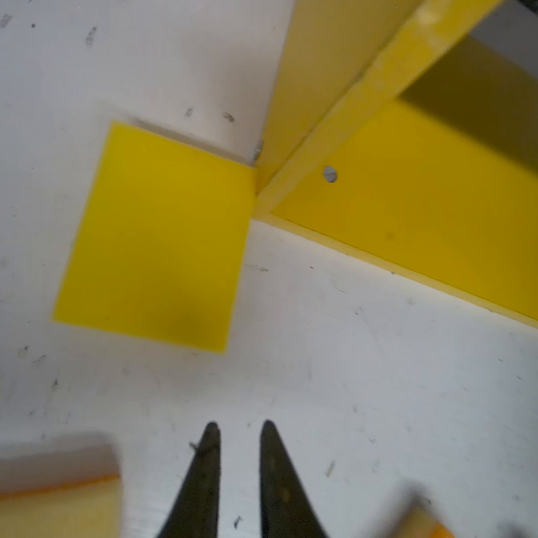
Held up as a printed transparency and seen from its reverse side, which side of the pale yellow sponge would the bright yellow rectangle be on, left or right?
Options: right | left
left
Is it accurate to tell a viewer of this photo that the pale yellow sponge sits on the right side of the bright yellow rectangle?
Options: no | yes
no
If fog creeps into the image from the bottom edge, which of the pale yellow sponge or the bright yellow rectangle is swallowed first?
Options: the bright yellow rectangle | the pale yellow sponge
the pale yellow sponge
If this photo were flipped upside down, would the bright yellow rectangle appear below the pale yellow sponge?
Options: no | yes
yes
